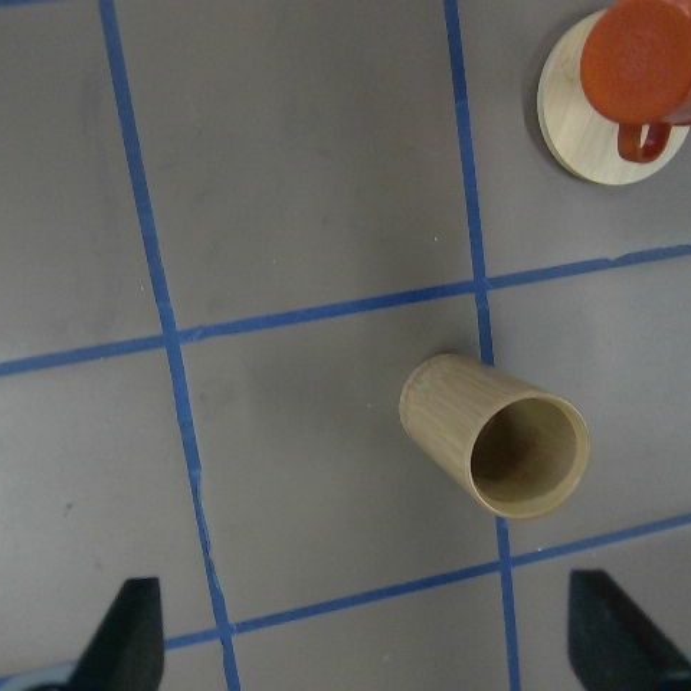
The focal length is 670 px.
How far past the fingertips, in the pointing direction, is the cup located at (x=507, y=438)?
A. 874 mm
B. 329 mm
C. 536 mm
B
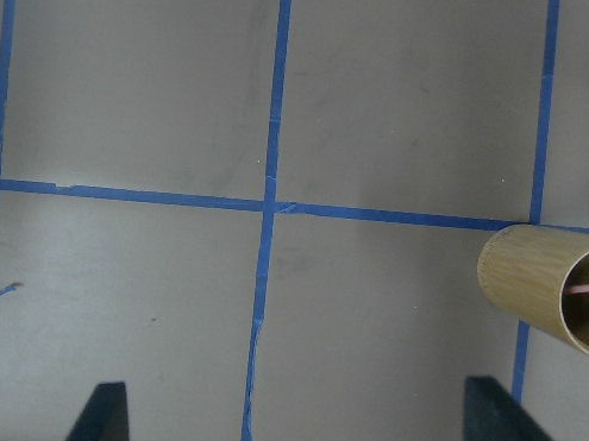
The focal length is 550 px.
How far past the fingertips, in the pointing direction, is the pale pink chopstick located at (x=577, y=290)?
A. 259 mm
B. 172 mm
A
